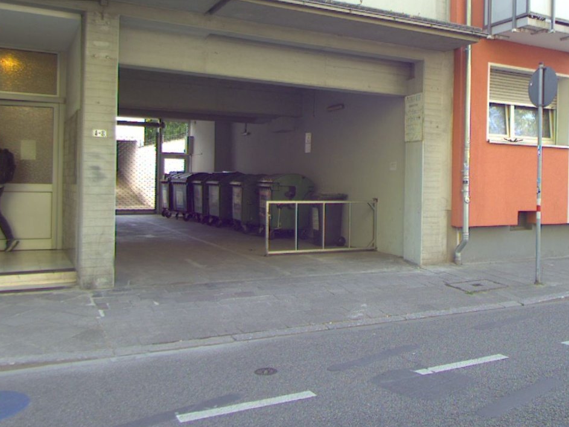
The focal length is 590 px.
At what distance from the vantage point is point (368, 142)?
38.2 feet

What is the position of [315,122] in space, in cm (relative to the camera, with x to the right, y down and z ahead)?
(75, -202, 1376)

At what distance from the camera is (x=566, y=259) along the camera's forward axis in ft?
33.9

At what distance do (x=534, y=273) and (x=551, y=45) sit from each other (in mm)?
4582

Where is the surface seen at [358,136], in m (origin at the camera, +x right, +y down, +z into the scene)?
(1.51, -1.51, 12.01)

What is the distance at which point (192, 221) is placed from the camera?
16926 mm

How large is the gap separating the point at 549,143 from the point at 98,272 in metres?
8.18

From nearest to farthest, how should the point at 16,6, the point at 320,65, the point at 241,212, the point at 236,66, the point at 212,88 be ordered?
the point at 16,6
the point at 236,66
the point at 320,65
the point at 212,88
the point at 241,212

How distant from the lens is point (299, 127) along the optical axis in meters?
14.6

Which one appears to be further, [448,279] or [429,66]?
[429,66]

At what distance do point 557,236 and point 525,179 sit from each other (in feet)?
5.15

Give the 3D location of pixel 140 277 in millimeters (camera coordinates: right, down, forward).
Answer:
(-1885, 813, 8292)

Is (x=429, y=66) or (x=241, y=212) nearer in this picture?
(x=429, y=66)

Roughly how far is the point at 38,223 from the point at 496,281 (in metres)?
7.18

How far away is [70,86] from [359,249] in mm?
5490

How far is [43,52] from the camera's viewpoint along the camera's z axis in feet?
32.2

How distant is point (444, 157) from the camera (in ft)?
32.9

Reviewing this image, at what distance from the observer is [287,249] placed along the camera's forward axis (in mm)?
10902

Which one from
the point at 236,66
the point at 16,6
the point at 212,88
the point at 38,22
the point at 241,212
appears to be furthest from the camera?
the point at 241,212

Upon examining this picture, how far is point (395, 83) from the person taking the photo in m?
10.2

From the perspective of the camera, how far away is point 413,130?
9.96m

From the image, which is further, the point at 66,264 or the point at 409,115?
the point at 409,115

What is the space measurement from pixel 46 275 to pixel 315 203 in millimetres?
5732
